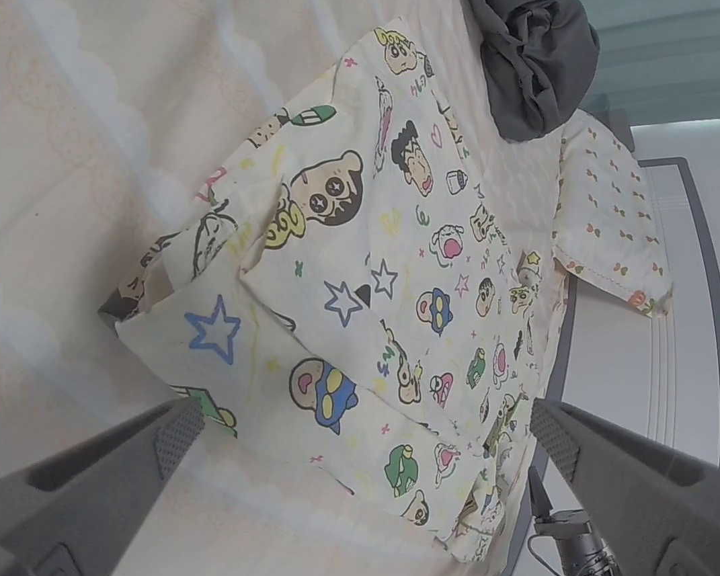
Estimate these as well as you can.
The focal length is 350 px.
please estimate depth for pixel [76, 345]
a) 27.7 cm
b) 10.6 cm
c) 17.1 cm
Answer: b)
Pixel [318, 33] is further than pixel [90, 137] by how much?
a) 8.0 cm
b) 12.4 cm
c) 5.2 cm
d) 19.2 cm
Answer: a)
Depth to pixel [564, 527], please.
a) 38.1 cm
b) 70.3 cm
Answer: a)
